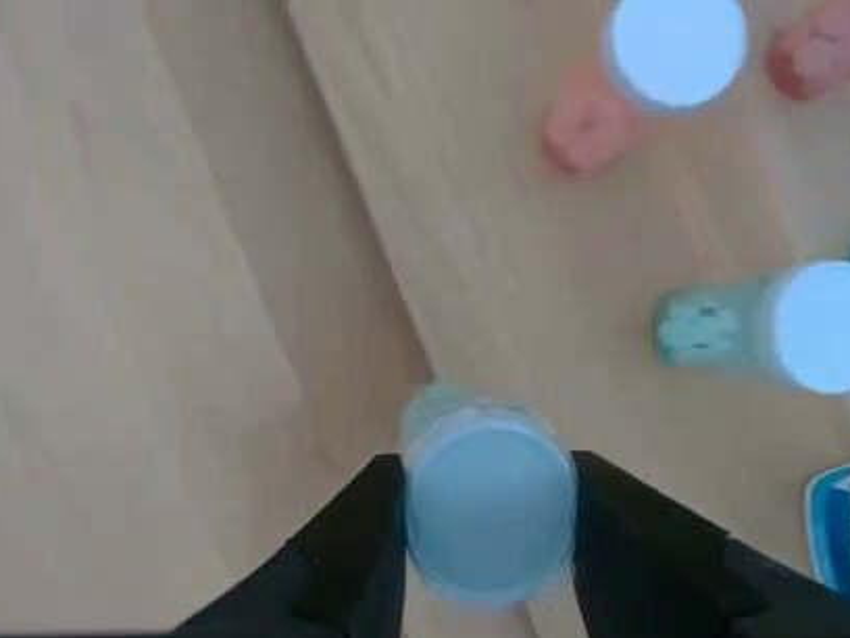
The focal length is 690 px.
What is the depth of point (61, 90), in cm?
22.3
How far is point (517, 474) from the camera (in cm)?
9.9
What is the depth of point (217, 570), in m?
0.235
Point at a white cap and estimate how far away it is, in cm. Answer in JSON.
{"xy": [678, 40], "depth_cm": 13.0}
